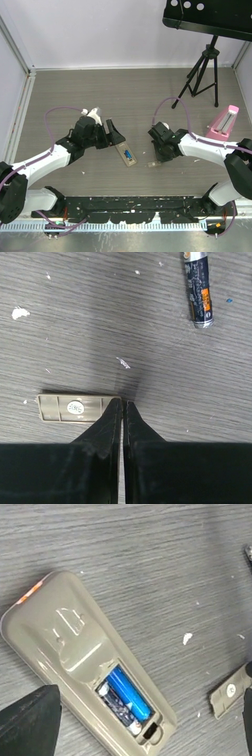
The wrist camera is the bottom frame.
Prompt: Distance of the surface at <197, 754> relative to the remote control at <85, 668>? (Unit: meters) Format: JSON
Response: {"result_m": 0.144}

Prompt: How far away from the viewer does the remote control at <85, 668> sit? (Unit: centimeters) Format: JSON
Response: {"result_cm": 21.1}

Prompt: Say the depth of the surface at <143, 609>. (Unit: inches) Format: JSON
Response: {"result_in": 10.2}

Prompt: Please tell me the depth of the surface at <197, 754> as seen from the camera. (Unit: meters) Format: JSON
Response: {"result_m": 0.304}

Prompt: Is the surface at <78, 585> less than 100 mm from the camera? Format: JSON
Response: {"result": false}

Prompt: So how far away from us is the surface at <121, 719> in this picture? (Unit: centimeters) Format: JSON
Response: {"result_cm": 23.1}

